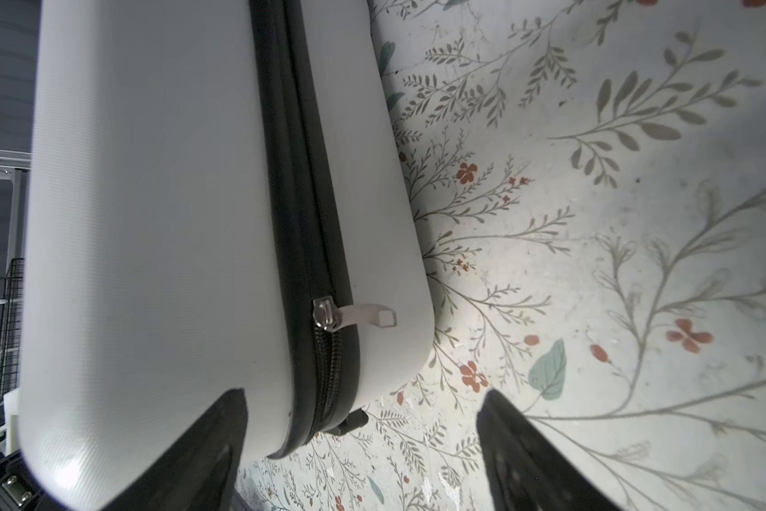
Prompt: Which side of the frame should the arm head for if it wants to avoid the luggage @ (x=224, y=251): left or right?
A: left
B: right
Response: B

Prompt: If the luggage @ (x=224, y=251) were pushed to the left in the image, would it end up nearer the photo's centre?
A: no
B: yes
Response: A

